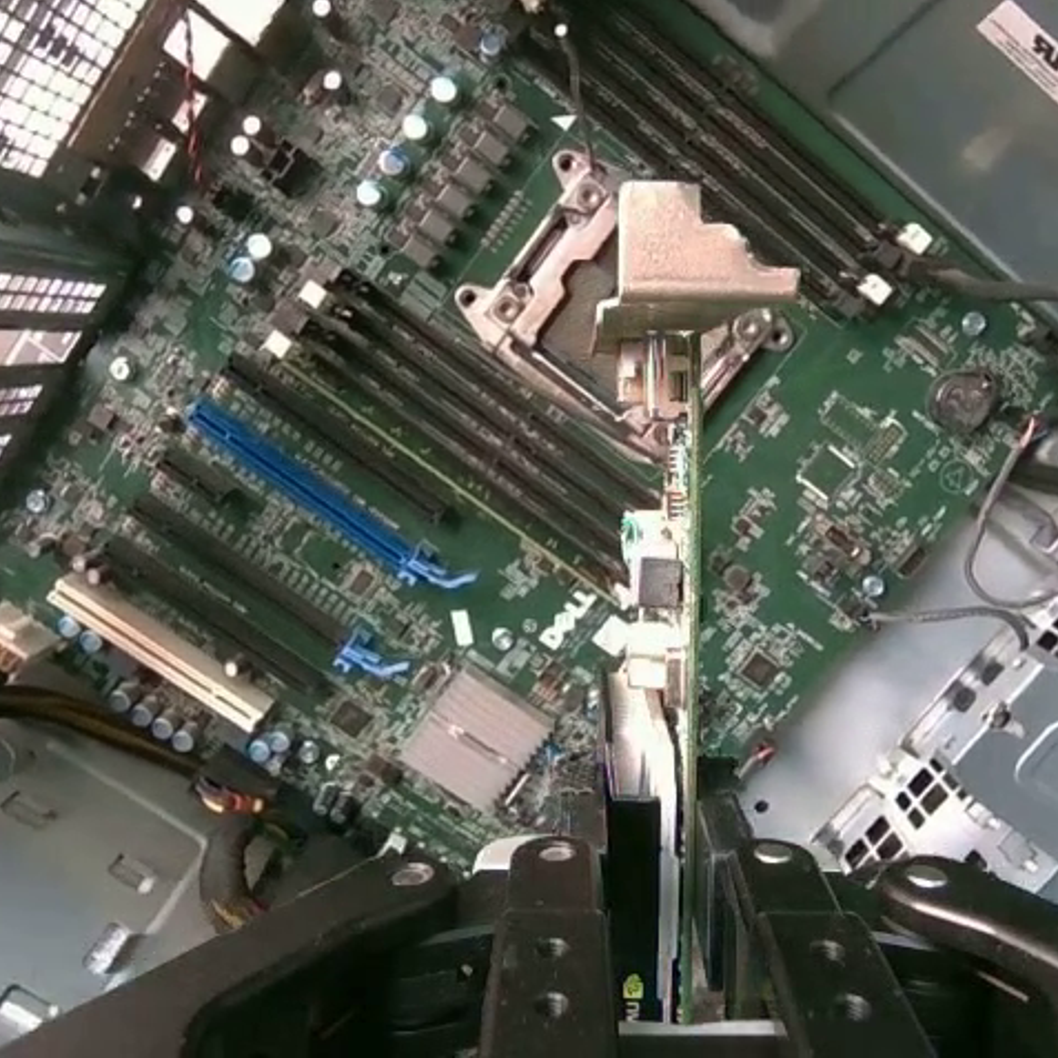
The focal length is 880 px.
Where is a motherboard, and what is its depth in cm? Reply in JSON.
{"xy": [318, 535], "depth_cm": 31.9}
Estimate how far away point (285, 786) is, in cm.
33.1
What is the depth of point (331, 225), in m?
0.295
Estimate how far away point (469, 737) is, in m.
0.327
